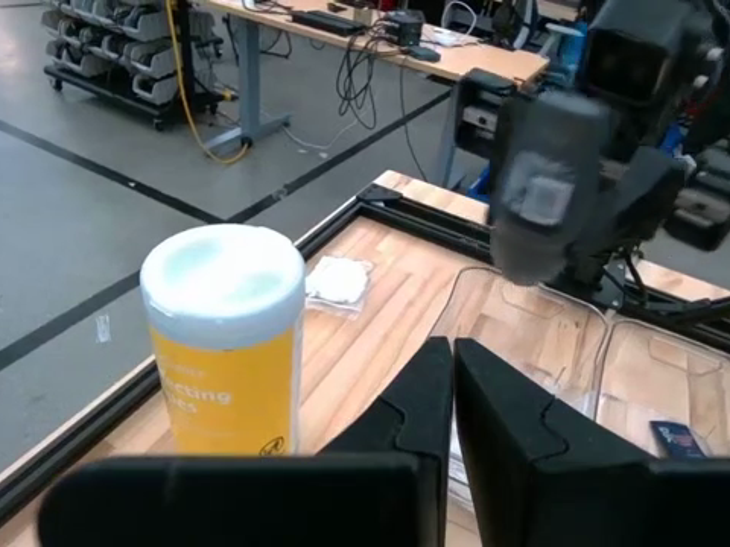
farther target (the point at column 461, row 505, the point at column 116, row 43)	the point at column 116, row 43
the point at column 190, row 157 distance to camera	9.0 feet
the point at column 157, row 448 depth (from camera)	1.5 feet
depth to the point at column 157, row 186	8.1 feet
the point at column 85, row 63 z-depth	9.7 feet
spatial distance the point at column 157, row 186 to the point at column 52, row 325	3.2 feet
